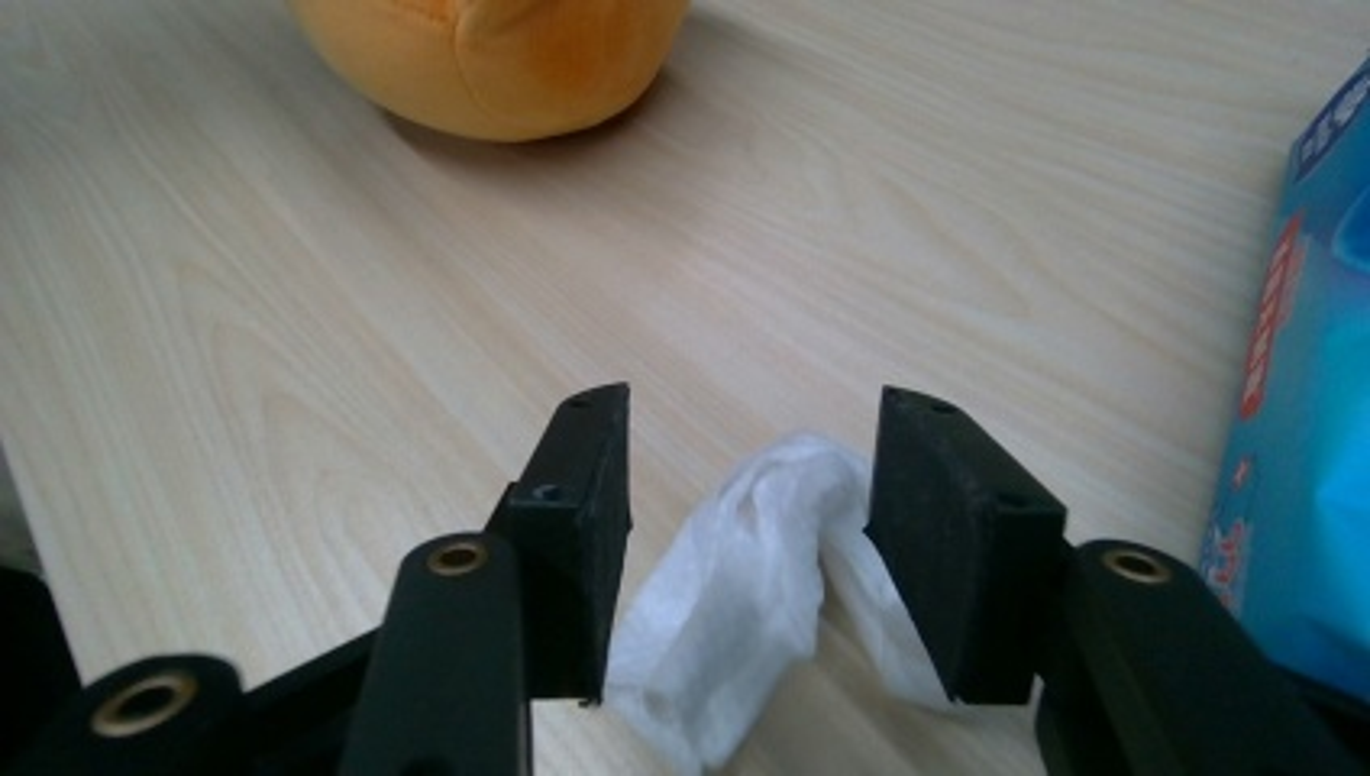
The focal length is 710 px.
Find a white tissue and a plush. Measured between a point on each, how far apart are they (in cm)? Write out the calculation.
White tissue: at (722, 622), depth: about 12.9 cm
Plush: at (492, 69), depth: about 20.4 cm
Offset across the image: about 15.0 cm
Depth offset = 20.4 - 12.9 = 7.5 cm
Distance = sqrt(offset across the image^2 + depth offset^2) = sqrt(15.0^2 + 7.5^2) = 16.8 cm
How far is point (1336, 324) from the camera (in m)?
0.120
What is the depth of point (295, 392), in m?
0.209
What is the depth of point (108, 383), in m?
0.222
